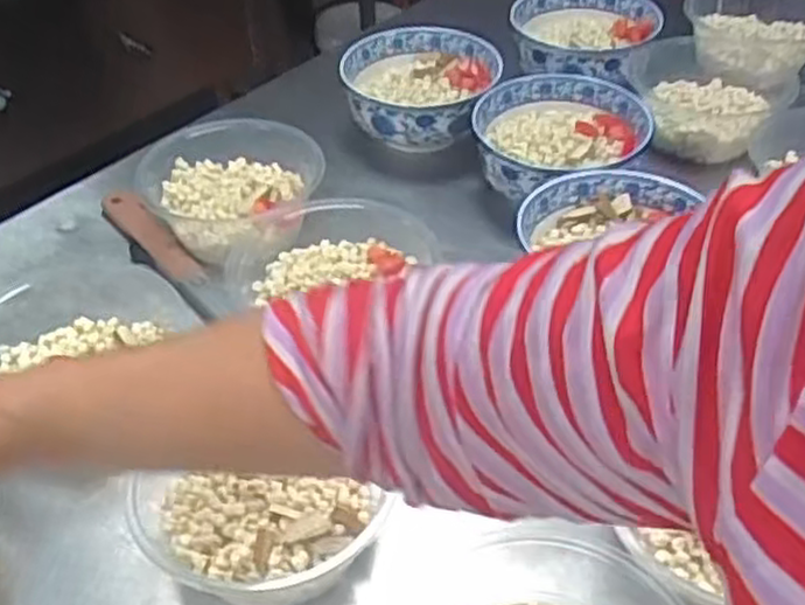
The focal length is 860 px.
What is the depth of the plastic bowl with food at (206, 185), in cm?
82.1
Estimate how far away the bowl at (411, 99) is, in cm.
94.1
